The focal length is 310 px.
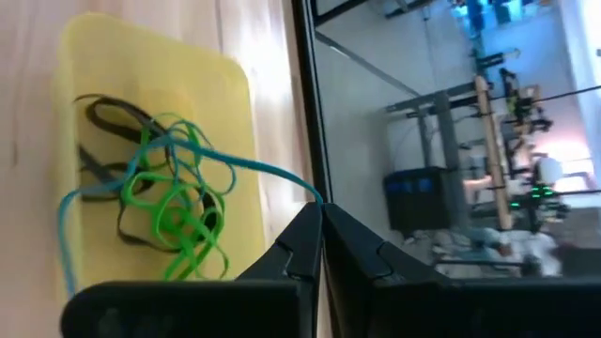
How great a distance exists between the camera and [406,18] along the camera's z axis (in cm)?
372.9

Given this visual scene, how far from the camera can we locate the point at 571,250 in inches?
96.46

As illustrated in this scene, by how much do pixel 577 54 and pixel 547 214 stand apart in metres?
1.905

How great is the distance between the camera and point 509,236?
2811 mm

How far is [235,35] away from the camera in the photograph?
1.124 feet

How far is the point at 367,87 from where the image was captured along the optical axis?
2684mm

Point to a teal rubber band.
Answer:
(238,162)

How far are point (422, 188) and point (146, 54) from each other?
251.1 centimetres

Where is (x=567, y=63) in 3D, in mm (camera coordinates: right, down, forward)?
(2919, -1130, 3280)

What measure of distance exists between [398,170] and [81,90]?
293.1 centimetres

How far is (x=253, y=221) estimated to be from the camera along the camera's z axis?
249 millimetres

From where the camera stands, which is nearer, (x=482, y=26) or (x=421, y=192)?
(x=421, y=192)

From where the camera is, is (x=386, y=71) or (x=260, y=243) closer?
(x=260, y=243)

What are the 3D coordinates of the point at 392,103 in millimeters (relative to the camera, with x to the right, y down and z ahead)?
(952, -645, 3085)

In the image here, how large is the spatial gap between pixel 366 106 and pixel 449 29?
92.35 inches

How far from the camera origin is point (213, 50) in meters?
0.315

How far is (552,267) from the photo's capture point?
2.498 meters

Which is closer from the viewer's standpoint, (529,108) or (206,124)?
(206,124)
